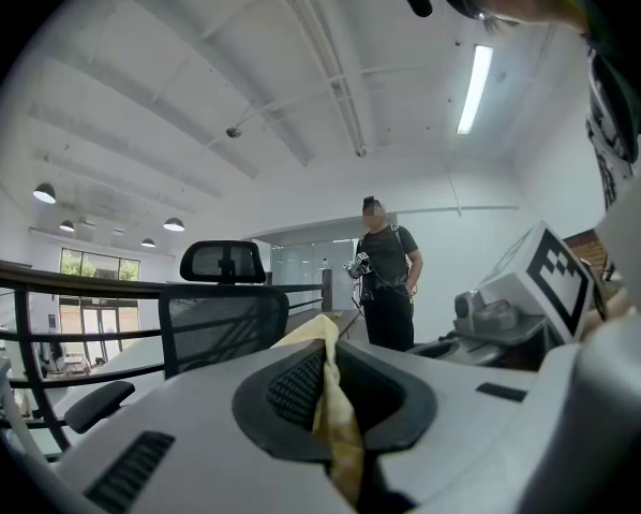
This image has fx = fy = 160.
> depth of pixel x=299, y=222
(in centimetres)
Its depth is about 314 cm.
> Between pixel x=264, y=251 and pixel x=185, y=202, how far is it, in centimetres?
The distance is about 279 cm.
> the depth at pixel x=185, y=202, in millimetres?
Close to 3797 mm.
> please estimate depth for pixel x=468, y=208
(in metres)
The depth is 1.95 m.
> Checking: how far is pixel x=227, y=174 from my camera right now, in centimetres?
I'd estimate 338 cm.
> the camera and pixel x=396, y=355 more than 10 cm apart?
No.
